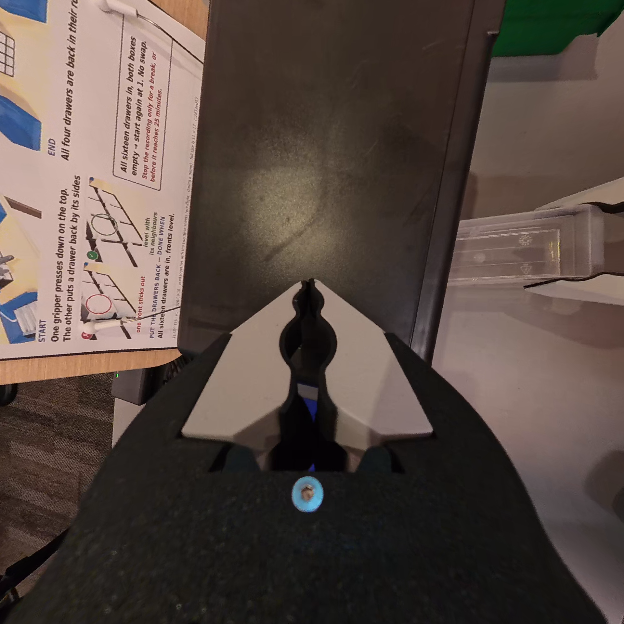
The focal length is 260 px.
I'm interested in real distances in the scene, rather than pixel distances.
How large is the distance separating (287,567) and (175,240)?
0.857 feet

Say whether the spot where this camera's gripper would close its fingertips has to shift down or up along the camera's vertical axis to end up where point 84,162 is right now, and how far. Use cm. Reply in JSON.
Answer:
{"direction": "up", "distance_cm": 9.6}

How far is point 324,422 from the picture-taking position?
0.077m

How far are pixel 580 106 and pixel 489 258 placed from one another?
0.232m

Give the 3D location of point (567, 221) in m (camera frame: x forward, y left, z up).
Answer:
(0.217, -0.212, 0.075)

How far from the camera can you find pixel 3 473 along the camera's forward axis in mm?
1426

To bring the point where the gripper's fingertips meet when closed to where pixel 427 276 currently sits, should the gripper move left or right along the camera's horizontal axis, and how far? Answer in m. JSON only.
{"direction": "right", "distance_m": 0.062}

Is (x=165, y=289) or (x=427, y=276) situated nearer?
(x=427, y=276)

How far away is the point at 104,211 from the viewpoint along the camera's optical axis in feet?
0.677

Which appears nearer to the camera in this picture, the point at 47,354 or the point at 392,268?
the point at 392,268

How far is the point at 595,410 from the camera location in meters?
0.313

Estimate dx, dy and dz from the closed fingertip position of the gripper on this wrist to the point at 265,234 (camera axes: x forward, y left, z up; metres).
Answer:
(0.005, 0.028, 0.032)

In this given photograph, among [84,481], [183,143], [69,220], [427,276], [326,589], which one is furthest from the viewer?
[84,481]

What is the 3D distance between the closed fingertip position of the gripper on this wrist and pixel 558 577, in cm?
13.0

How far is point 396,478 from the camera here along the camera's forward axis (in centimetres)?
5.2

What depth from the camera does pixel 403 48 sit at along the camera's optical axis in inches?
5.33

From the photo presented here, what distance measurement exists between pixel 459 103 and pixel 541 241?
17.2 centimetres

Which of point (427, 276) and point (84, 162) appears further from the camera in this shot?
point (84, 162)

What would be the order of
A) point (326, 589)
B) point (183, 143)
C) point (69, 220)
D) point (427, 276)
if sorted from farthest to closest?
1. point (183, 143)
2. point (69, 220)
3. point (427, 276)
4. point (326, 589)

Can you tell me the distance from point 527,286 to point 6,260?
1.324 ft

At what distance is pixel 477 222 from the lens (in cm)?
24.9

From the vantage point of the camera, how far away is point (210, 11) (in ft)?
0.510

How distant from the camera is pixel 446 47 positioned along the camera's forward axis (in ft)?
0.432

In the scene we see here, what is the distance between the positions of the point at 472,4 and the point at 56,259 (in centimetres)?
29.5

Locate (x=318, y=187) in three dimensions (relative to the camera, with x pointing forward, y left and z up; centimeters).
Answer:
(14.9, -0.3, 7.1)

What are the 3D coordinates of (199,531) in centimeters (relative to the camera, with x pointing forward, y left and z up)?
(4.5, 1.9, -3.8)

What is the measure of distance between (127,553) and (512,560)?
0.203 ft
